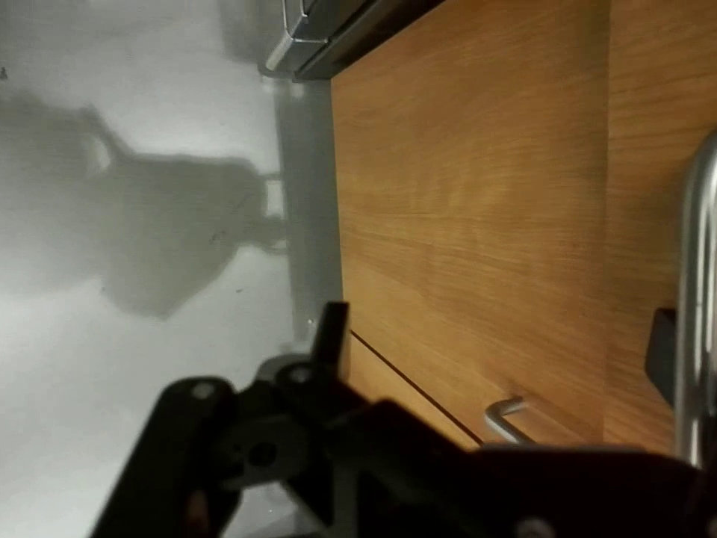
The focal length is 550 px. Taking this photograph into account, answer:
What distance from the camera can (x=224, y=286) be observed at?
0.88m

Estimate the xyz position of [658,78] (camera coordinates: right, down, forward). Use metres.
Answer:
(0.096, -0.061, 0.168)

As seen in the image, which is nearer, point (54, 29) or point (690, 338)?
point (690, 338)

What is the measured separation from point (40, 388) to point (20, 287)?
0.15 m

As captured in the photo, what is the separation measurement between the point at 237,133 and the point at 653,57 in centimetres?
75.0

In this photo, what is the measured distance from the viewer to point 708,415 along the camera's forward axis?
124 millimetres

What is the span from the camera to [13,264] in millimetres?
807

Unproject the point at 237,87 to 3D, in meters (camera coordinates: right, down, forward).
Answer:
(-0.180, -0.273, 0.842)

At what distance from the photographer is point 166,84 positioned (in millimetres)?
817

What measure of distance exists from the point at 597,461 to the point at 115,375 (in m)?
0.88

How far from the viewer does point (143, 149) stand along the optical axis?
824mm

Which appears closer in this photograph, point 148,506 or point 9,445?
point 148,506

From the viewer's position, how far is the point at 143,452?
93 millimetres

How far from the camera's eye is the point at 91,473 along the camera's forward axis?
874mm

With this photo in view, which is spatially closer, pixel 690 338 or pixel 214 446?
pixel 214 446

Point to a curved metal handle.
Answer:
(701,276)

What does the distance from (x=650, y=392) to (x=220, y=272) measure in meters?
0.77

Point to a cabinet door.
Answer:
(473, 210)

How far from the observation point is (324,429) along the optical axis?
3.81 inches
